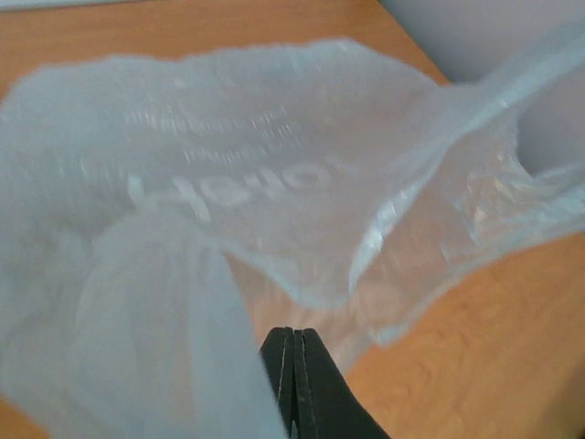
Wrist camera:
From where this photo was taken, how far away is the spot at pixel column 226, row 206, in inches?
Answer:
The camera is 13.0 in from the spot at pixel column 226, row 206.
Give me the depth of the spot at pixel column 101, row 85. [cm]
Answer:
It's roughly 37.8 cm from the lens.
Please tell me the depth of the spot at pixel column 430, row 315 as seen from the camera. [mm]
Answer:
That's 373 mm.
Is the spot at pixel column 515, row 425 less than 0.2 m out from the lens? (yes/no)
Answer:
No.
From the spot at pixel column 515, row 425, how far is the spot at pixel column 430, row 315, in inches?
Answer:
Roughly 4.9 in in a straight line.
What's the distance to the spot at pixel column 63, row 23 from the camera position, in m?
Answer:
Approximately 0.423 m.
